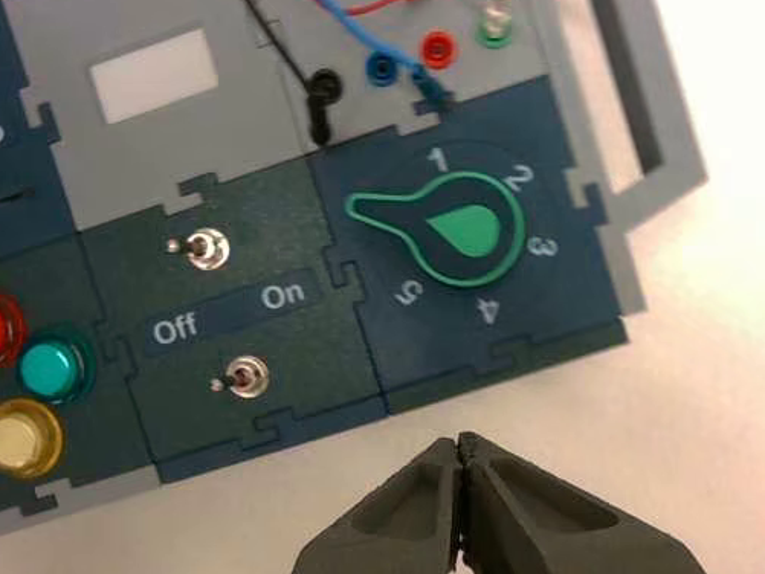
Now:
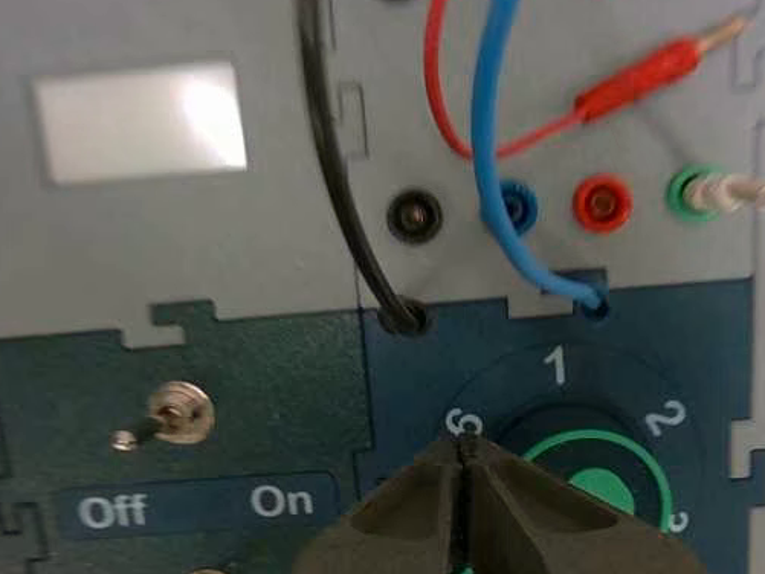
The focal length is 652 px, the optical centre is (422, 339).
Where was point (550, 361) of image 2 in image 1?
[433, 157]
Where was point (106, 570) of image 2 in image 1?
[176, 373]
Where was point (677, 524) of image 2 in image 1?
[547, 249]
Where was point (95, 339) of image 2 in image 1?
[147, 214]
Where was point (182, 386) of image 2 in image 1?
[205, 232]
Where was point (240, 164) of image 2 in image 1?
[214, 84]
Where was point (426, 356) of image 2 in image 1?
[354, 174]
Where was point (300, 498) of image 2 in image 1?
[293, 289]
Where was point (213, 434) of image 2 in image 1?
[230, 259]
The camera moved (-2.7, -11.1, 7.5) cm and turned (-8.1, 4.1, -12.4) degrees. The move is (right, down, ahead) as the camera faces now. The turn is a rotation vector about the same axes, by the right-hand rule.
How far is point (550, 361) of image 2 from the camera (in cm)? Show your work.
Same point in image 1: (433, 157)
Lens distortion: small
Without the rotation = (433, 157) rotated by (8.1, -4.1, 12.4) degrees = (437, 56)
Parallax in y = 56 - 361 = -305 px
Pixels from centre = 56 - 339 = -283 px
Depth = (focal length * move down - pixels from centre * move ahead) / parallax = (652 * (-11.1) - (-283) * 7.5) / (-305) = (-7237.2 - (-2122.5)) / (-305) = -5114.7 / (-305) = 16.8 cm
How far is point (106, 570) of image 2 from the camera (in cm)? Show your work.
Same point in image 1: (176, 373)
Lens distortion: small
Without the rotation = (176, 373) rotated by (8.1, -4.1, 12.4) degrees = (128, 220)
Parallax in y = 220 - 570 = -350 px
Pixels from centre = 220 - 339 = -119 px
Depth = (focal length * move down - pixels from centre * move ahead) / parallax = (652 * (-11.1) - (-119) * 7.5) / (-350) = (-7237.2 - (-892.5)) / (-350) = -6344.7 / (-350) = 18.1 cm
